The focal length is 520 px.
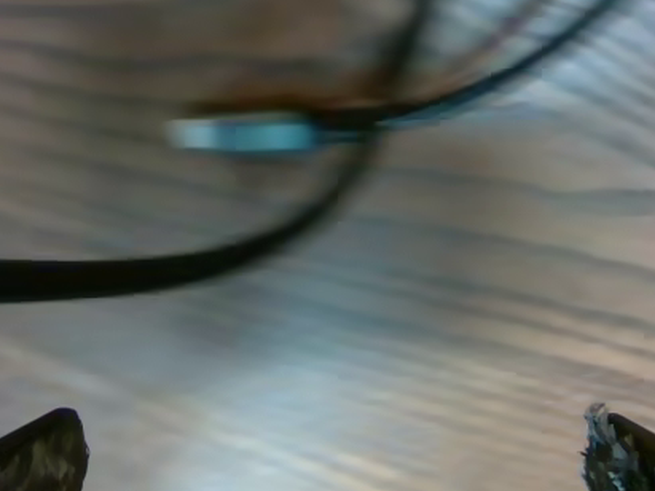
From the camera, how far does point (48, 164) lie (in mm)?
129

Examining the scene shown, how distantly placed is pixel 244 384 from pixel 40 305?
63 mm

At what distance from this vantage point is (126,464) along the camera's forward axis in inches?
7.12

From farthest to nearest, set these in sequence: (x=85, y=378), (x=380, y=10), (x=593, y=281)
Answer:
(x=85, y=378) → (x=593, y=281) → (x=380, y=10)

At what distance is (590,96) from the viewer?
0.365 feet

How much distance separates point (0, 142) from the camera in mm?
127

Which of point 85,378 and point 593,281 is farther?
point 85,378

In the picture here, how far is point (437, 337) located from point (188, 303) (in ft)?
0.231

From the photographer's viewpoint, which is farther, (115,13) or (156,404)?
(156,404)

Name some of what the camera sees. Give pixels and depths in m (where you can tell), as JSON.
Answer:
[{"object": "pale plug", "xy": [252, 131], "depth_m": 0.117}, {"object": "blurred cable", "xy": [67, 274]}]

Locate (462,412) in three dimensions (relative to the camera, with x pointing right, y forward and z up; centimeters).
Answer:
(4.2, 15.8, -5.1)

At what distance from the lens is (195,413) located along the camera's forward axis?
16.6cm

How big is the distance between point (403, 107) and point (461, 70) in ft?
0.047

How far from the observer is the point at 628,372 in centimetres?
14.6

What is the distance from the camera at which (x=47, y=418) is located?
85 mm

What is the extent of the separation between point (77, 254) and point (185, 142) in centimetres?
4.6

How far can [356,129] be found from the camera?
0.119 meters

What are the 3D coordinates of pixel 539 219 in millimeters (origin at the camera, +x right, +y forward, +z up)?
(52, 126, 6)
